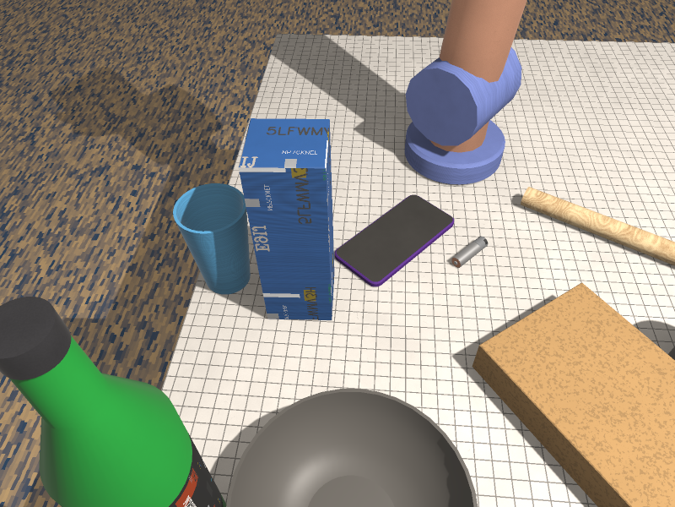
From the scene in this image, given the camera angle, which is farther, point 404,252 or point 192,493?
point 404,252

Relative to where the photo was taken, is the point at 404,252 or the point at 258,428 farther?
the point at 404,252

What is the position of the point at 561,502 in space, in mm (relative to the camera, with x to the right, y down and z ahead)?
(189, 209, 454)

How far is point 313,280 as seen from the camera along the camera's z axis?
20.82 inches

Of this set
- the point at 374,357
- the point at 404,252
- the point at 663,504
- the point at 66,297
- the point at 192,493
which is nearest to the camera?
the point at 192,493

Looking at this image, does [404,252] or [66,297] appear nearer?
[404,252]

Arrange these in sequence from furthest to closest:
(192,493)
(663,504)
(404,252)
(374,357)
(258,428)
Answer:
(404,252) → (374,357) → (258,428) → (663,504) → (192,493)

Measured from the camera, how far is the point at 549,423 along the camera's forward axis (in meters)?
0.462

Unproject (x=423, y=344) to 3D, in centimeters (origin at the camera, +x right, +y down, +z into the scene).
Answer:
(8.9, 9.4, 55.9)

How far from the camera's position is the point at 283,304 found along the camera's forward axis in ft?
1.842

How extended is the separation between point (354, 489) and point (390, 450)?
44 millimetres

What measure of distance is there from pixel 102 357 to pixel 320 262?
1.108m

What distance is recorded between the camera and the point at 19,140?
203.6 cm

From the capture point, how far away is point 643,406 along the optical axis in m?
0.466

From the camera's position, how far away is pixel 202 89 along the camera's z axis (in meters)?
2.250

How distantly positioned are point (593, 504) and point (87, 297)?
1.431 metres

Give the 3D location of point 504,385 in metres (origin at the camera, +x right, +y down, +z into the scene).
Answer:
(0.155, 0.123, 0.501)

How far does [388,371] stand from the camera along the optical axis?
1.767ft

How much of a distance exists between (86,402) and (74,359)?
0.026 m

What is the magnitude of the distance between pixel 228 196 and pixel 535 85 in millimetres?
578

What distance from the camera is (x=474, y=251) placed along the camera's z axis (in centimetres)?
62.7

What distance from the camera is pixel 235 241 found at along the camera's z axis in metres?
0.544

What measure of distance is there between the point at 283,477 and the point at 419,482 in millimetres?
115
